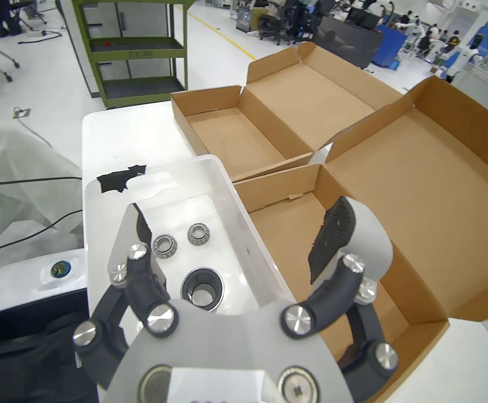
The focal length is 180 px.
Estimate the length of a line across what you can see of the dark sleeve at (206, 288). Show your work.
True span ≈ 5.1 cm
Opposite edges: (185, 278), (222, 296)
Apparent span = sqrt((222 - 185)^2 + (296 - 278)^2) = 41 px
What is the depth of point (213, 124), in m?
0.50
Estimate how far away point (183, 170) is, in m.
0.30
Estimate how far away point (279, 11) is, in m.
2.78
